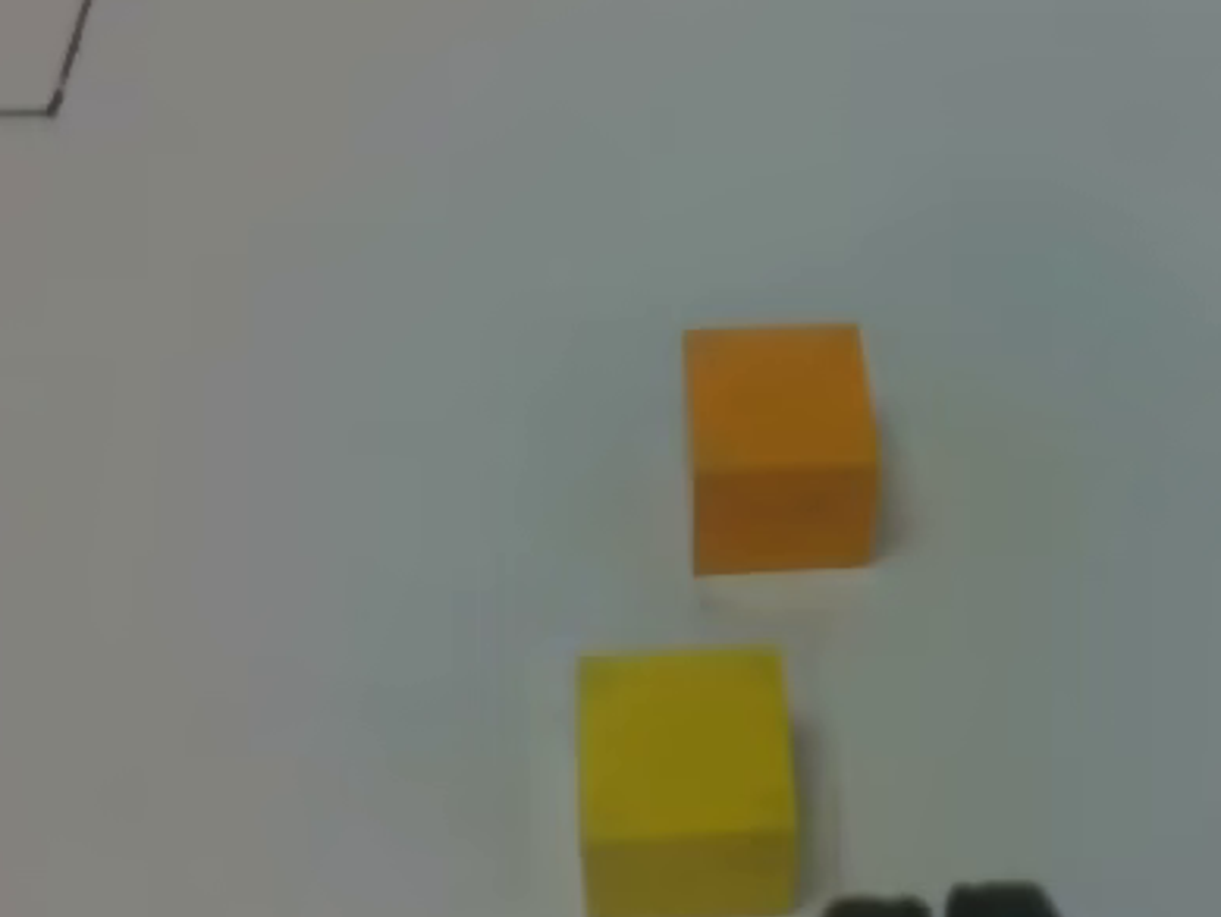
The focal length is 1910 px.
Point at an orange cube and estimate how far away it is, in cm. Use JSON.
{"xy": [779, 444], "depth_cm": 41.0}
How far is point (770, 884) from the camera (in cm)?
37.2
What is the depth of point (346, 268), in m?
0.485
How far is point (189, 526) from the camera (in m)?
0.432
